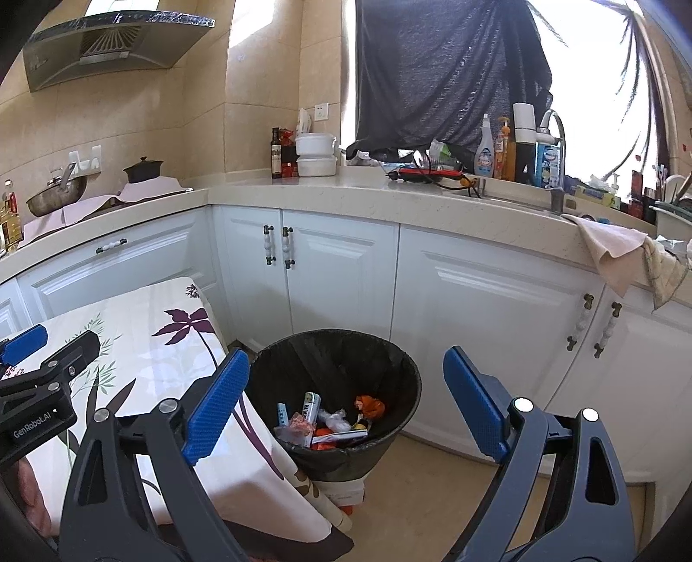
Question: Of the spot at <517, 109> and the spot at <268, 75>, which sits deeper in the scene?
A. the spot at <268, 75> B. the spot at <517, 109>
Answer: A

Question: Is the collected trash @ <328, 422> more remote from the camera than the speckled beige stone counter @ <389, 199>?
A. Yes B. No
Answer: B

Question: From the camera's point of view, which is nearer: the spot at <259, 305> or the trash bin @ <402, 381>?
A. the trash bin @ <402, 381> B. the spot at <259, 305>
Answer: A

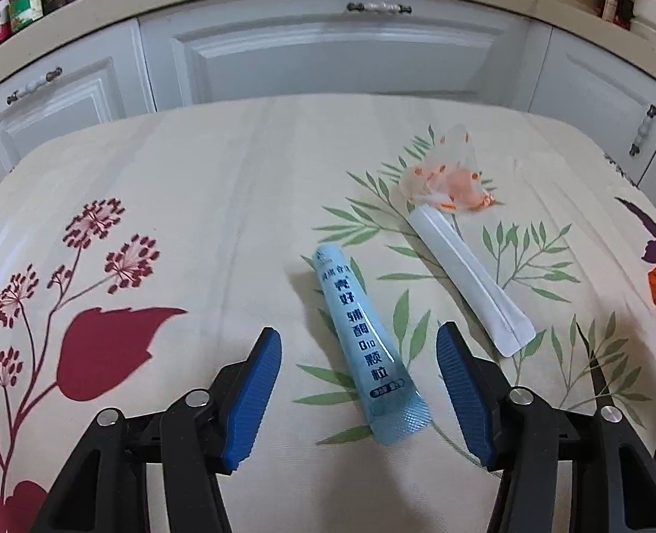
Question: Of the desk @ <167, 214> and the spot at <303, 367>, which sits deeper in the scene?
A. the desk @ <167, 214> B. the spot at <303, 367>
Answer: A

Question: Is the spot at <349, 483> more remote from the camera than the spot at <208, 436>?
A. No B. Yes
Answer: B

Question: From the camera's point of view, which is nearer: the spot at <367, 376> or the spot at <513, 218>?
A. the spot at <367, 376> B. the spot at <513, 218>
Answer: A

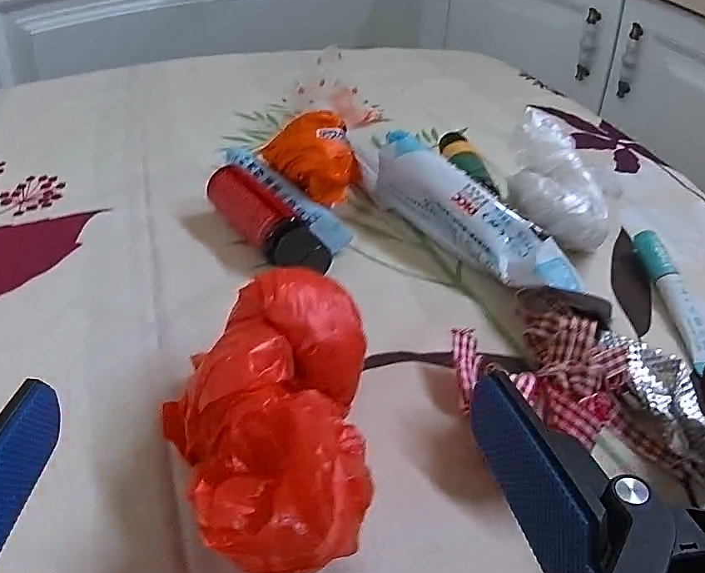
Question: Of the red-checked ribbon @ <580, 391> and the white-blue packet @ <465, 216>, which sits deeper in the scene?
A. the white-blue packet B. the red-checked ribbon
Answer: A

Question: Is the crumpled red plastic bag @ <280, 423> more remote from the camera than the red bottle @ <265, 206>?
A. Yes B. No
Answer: B

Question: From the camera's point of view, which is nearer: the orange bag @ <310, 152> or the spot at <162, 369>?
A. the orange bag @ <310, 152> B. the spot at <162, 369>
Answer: B

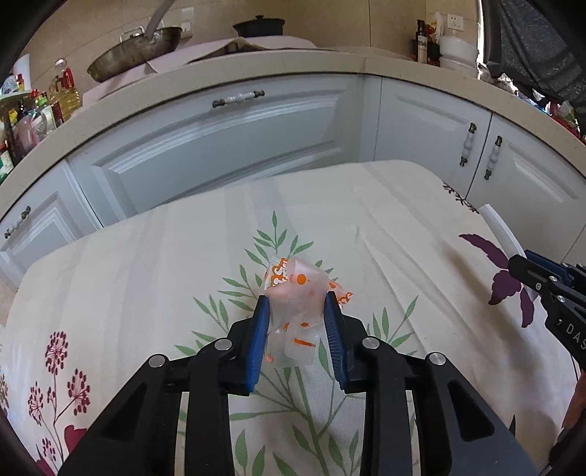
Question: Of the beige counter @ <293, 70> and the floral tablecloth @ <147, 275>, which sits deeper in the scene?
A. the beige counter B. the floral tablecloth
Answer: A

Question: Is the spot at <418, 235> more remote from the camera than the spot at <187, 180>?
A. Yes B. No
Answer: B

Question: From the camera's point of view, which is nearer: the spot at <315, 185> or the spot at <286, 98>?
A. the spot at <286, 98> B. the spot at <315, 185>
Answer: B

